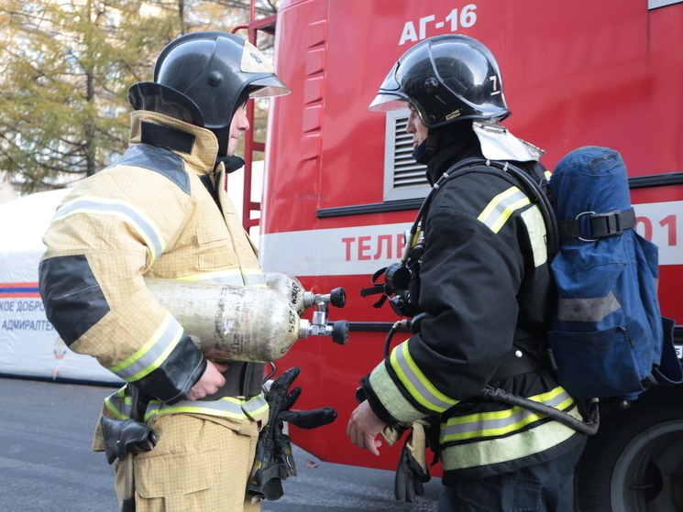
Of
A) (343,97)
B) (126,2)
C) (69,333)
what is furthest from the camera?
(126,2)

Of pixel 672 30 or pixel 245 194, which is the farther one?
pixel 245 194

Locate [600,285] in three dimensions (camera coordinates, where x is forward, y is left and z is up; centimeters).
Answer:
(182, -68, -8)

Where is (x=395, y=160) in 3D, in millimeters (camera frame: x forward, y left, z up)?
(3338, -261, 460)

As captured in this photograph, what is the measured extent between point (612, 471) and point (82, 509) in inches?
121

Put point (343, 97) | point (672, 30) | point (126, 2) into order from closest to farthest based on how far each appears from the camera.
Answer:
point (672, 30) < point (343, 97) < point (126, 2)

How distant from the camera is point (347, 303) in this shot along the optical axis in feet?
11.3

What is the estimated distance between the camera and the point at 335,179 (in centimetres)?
356

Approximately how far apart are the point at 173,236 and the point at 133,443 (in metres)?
0.55

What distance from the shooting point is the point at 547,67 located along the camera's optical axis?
2.97 m

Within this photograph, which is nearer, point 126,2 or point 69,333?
point 69,333

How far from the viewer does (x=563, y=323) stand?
1889 mm

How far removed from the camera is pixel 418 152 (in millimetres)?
2303

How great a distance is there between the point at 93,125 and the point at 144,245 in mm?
11630

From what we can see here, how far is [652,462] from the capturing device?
2862 mm

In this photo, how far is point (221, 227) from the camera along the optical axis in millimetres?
1992

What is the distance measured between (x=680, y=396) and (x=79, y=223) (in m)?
2.26

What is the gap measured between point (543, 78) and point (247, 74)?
1.43m

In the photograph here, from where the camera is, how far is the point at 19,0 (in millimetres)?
12183

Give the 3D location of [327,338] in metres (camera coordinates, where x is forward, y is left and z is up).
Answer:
(3.50, 0.07, -0.42)

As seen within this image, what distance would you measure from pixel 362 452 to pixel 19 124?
11.4 metres

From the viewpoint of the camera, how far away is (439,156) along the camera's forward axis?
2254 mm
